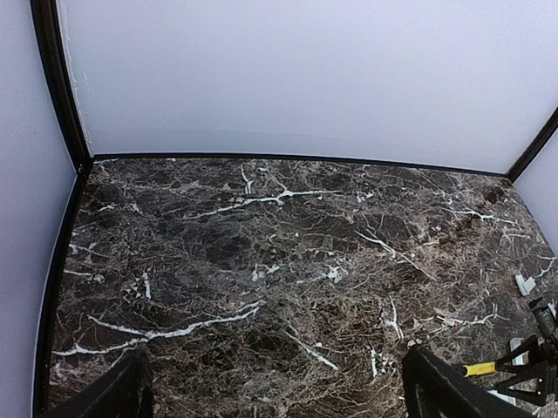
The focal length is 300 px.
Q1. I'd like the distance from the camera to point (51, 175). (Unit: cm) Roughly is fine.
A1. 40

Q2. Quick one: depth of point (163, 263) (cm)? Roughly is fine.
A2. 39

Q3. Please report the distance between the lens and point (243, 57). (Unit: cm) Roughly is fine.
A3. 42

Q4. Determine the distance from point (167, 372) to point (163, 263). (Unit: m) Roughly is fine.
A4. 0.15

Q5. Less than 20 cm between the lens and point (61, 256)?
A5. No.

